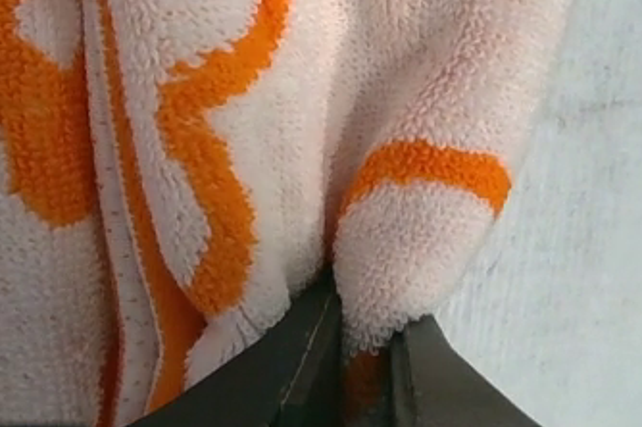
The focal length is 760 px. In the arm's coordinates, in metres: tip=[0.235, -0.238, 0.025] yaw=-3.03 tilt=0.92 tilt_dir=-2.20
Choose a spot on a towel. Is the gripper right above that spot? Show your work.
Towel: at (158, 60)
Spot straight below the gripper: (318, 278)
Offset right in the image: about -0.044 m
Offset up in the image: about 0.049 m
Image right, in the arm's axes = (cos(yaw), sin(yaw)) = (cos(-3.03), sin(-3.03)) = (-0.994, -0.111)
Image up, in the arm's axes = (-sin(yaw), cos(yaw)) = (0.111, -0.994)
Move = offset right * image right + offset up * image up = -0.044 * (-0.994, -0.111) + 0.049 * (0.111, -0.994) = (0.049, -0.044) m
Target = tip + move = (0.235, -0.238) + (0.049, -0.044) = (0.284, -0.282) m
Length of the move = sqrt(0.049^2 + (-0.044)^2) = 0.066 m
Lined up (within 0.02 m)? 0.066 >= 0.02, so no
